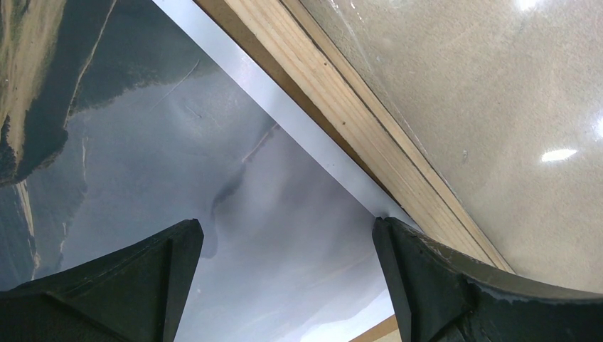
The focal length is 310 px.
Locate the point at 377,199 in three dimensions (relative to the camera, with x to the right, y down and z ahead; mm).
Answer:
(34, 12, 144)

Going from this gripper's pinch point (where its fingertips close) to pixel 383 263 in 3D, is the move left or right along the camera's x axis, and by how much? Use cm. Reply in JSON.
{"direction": "right", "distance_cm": 4.5}

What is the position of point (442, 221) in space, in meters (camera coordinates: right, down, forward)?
(0.065, 0.023, 0.146)

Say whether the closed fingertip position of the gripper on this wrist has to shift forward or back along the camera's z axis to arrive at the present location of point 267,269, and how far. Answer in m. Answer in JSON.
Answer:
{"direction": "forward", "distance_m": 0.022}

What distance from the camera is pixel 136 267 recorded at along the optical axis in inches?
3.61

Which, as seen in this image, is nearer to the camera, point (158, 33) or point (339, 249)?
point (158, 33)

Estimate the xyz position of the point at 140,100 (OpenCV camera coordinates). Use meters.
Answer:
(-0.076, -0.034, 0.139)

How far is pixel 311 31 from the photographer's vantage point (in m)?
0.121

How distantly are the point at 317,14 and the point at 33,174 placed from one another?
168 millimetres

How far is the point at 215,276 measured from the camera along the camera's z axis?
177mm

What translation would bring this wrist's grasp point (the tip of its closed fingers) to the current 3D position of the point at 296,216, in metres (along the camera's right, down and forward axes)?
(0.003, -0.003, 0.007)

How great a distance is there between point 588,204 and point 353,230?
0.110m

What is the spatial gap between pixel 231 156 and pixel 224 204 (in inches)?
1.08

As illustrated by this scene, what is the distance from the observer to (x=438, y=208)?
0.144m

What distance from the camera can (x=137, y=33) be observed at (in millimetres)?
127

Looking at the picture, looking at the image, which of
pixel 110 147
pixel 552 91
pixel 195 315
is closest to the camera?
pixel 552 91

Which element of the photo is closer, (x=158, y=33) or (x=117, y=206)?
(x=158, y=33)

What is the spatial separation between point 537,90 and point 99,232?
0.754 ft

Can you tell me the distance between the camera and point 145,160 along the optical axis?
151 mm

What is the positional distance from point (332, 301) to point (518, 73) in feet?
0.473

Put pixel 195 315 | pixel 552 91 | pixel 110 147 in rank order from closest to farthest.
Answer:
pixel 552 91
pixel 110 147
pixel 195 315

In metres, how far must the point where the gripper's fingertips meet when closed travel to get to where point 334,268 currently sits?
0.039

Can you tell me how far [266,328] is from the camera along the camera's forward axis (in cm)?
18.9

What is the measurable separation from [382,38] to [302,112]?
0.044 m

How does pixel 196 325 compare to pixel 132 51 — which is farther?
pixel 196 325

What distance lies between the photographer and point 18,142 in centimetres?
15.4

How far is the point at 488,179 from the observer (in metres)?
0.142
